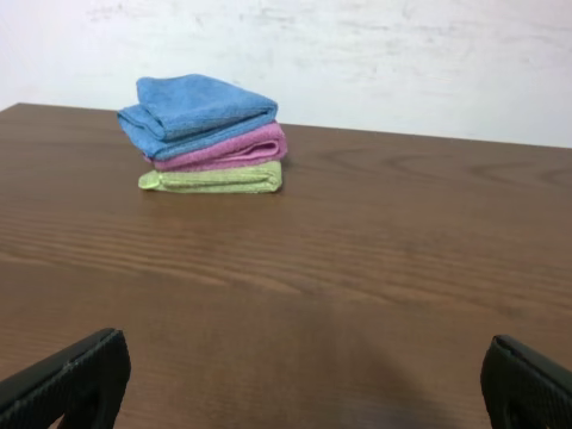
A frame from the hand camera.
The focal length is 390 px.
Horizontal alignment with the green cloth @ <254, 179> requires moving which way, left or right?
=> left
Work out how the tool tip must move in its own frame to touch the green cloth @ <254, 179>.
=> left 2.2 inches, down 3.2 inches, forward 13.2 inches
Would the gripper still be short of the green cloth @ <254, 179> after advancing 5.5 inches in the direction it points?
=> yep
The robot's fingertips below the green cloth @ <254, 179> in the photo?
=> yep
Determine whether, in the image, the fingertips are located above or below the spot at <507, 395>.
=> above
